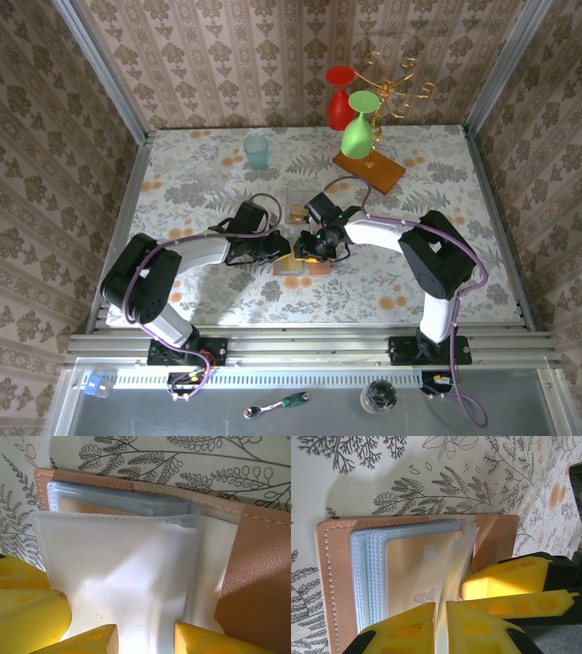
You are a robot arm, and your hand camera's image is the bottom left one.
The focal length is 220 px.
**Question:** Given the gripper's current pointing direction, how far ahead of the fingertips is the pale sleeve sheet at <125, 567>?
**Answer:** 1.0 cm

